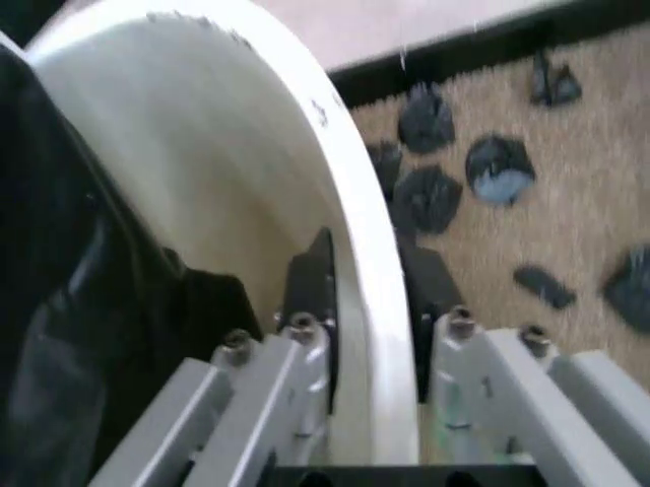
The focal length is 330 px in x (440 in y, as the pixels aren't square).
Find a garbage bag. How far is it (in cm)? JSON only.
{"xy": [425, 126], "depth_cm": 39.5}
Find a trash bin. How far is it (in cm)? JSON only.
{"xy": [219, 129], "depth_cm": 17.3}
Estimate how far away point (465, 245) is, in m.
0.356
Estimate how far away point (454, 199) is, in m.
0.370
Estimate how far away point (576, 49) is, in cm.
37.8
